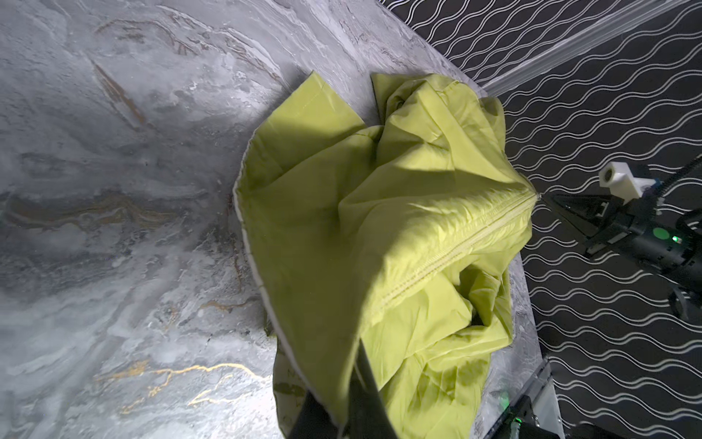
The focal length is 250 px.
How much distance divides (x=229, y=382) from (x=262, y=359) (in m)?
0.027

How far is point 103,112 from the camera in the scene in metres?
0.175

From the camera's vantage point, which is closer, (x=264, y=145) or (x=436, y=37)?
(x=264, y=145)

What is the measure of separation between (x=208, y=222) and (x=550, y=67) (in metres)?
0.907

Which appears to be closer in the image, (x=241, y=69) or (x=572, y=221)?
(x=241, y=69)

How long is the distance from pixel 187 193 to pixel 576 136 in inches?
33.35

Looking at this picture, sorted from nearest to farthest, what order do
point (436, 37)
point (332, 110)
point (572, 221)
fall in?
point (332, 110), point (572, 221), point (436, 37)

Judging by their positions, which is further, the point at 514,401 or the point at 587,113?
the point at 587,113

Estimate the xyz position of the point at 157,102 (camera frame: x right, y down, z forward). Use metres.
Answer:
(-0.151, -0.079, 0.197)

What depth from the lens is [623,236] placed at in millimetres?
320

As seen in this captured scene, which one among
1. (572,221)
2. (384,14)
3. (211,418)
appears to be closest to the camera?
(211,418)

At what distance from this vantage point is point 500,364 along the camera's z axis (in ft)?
1.534

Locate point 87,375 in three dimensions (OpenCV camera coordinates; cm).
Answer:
(-15.5, 9.5, 14.7)

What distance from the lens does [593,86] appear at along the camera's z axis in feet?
1.984

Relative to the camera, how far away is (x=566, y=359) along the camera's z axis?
1.955 feet

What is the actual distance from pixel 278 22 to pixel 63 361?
1.094 ft

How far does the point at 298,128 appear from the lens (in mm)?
272

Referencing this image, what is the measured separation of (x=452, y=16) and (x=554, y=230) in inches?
21.84

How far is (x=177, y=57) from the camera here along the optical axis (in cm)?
21.2

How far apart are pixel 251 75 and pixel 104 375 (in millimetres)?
252

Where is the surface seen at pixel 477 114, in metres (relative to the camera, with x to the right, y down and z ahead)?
(0.231, -0.151, 0.427)

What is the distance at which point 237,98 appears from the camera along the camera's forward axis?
0.239m

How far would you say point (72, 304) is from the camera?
0.148m
